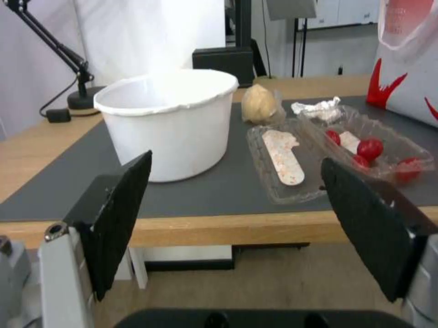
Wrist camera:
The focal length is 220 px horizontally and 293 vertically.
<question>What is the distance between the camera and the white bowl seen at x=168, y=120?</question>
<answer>Roughly 11.1 inches.</answer>
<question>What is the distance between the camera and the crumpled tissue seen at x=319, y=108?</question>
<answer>Roughly 19.0 inches.</answer>
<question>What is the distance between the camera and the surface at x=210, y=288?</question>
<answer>Roughly 45.3 inches.</answer>
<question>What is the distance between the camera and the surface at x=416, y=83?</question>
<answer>Roughly 15.9 inches.</answer>
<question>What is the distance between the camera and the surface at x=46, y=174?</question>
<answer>Roughly 14.8 inches.</answer>
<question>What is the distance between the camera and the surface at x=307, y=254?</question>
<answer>Roughly 49.5 inches.</answer>
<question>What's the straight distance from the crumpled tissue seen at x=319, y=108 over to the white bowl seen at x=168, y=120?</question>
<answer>Roughly 13.9 inches.</answer>
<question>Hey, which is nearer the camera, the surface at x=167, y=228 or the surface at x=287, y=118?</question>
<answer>The surface at x=167, y=228.</answer>
